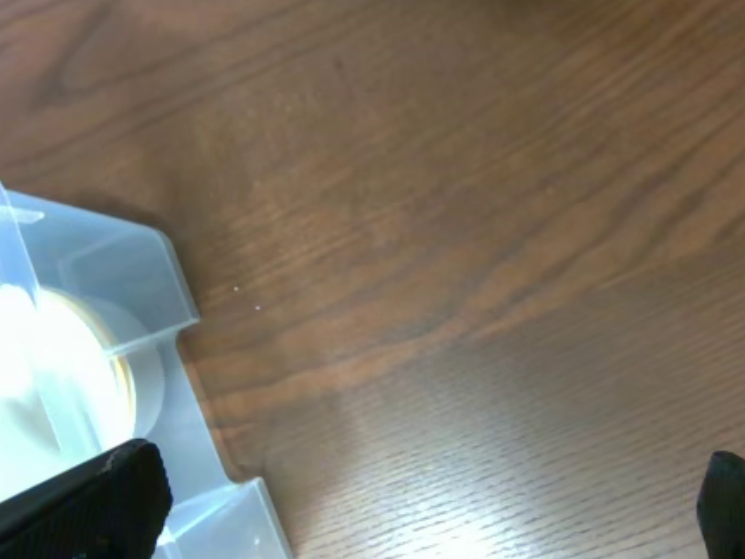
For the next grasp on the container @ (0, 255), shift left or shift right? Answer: left
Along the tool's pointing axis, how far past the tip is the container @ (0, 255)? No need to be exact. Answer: 12 cm
